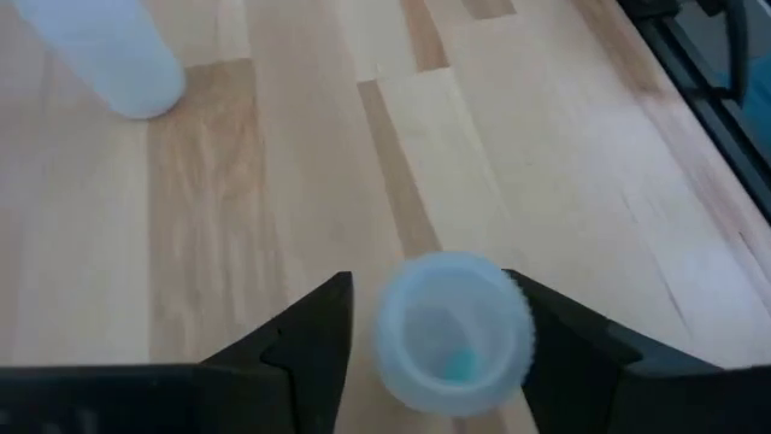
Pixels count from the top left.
[request] If I want the fingers aimed exactly at the white bottle at <100, 31>, how do I shift them without going forward?
[reply] 109 millimetres left, then 71 millimetres up
[request] Advance the TCP 20 millimetres along its approach direction: would it remain short of the white bottle at <100, 31>? Yes or no?
[reply] yes
[request] What's the distance to the small translucent bottle at <440, 338> from the camera position?
[reply] 87 millimetres
